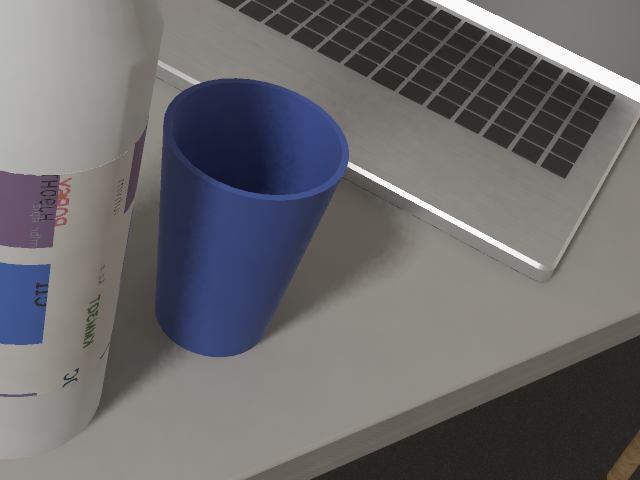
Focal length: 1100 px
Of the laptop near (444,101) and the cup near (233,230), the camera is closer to the cup.
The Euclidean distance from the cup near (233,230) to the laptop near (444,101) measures 10.7 inches.
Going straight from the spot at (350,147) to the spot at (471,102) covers 4.0 inches.
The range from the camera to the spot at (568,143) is 26.2 inches.
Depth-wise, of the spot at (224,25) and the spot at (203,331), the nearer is the spot at (203,331).
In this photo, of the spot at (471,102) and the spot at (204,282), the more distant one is the spot at (471,102).
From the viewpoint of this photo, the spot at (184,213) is 17.2 inches away.
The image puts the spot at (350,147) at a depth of 24.1 inches.
